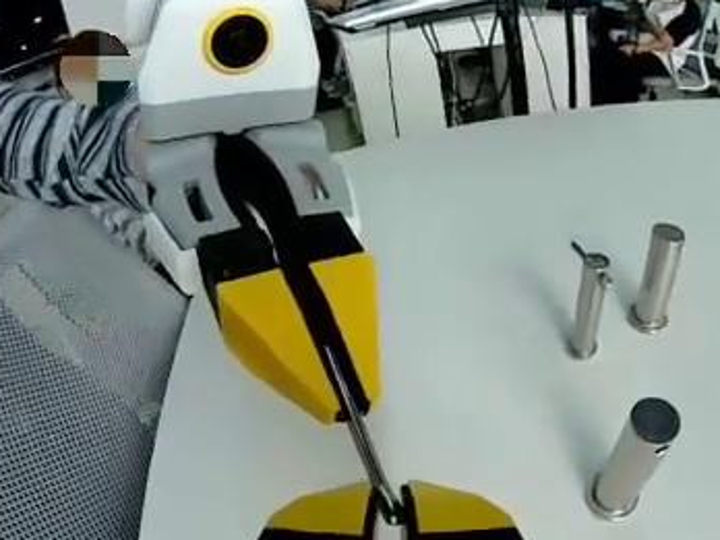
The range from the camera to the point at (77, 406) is 22.5 centimetres.
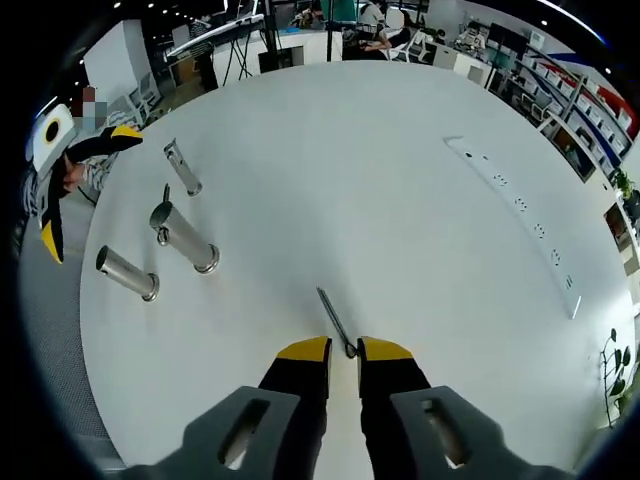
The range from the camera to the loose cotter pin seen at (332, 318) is 13.5 centimetres.
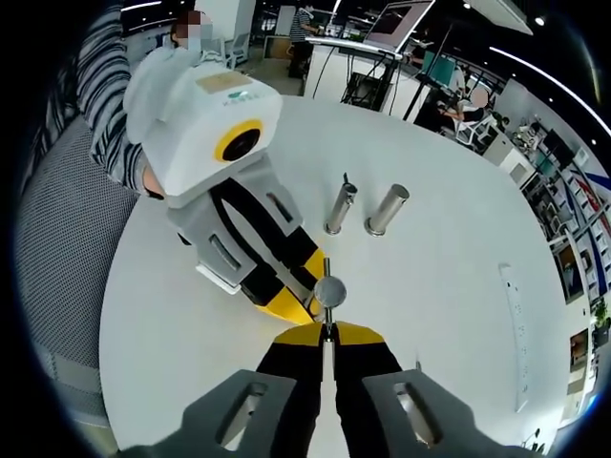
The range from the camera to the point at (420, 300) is 19.2 centimetres.
